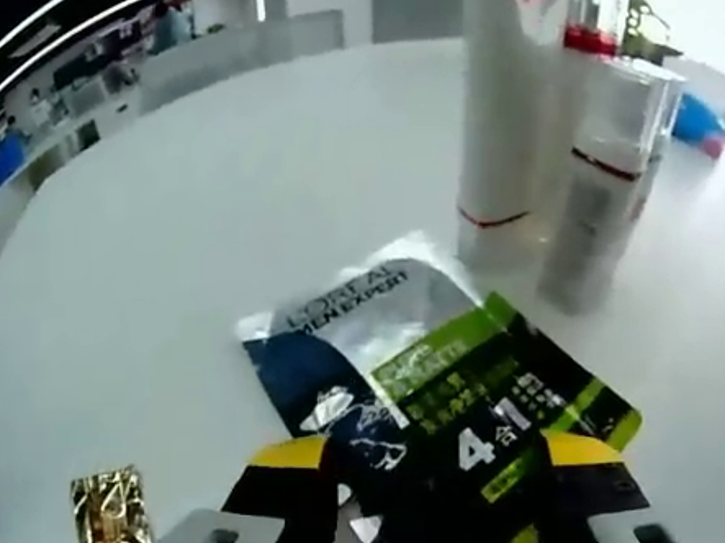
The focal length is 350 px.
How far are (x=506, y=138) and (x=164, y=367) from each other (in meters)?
0.20

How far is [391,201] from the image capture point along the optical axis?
23.6cm

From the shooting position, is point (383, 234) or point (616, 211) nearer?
point (616, 211)

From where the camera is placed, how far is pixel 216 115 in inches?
19.50

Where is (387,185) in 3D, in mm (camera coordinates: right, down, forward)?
(17, -64, 253)

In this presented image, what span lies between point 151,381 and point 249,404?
2.58 inches

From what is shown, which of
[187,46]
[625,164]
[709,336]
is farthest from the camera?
[187,46]

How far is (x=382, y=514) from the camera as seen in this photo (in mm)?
99

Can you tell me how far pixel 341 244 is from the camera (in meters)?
0.21

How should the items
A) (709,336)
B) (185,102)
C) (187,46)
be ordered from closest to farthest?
(709,336) < (185,102) < (187,46)

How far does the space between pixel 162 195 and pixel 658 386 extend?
1.369ft

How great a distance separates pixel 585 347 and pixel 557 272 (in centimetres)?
3.9

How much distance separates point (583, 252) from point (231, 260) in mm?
198

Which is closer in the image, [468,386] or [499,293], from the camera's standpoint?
[468,386]

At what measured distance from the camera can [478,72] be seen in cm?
11.3

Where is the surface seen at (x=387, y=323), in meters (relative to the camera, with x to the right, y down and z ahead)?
(0.011, 0.024, 0.158)

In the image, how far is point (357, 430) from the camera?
0.404 ft

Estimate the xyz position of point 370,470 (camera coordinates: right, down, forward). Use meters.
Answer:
(0.001, 0.072, 0.111)

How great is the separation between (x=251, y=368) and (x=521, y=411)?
4.71 inches

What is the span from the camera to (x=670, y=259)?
6.57 inches

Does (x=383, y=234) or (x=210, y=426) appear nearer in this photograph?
(x=210, y=426)

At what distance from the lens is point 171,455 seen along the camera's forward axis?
0.12 meters

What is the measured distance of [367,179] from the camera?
26.4cm
